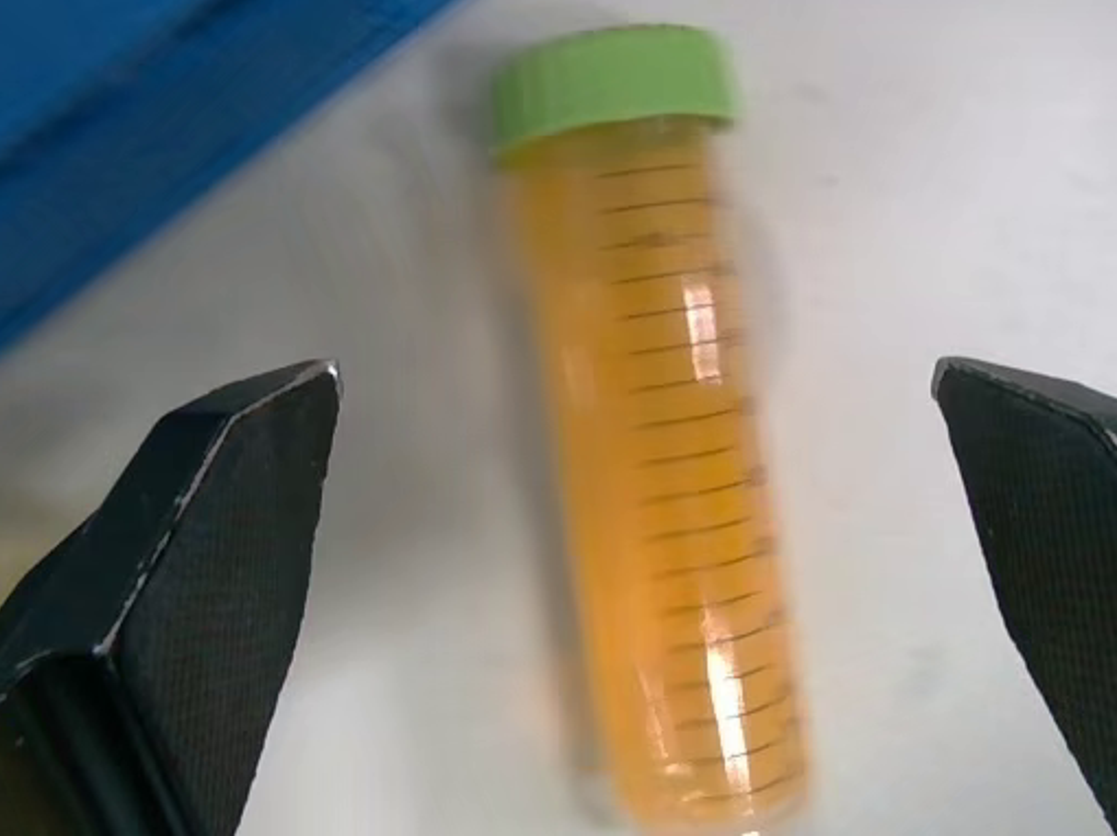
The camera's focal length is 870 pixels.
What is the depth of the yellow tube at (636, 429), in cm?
13.4
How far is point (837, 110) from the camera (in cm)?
14.5
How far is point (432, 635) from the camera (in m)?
0.137
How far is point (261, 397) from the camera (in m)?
0.080
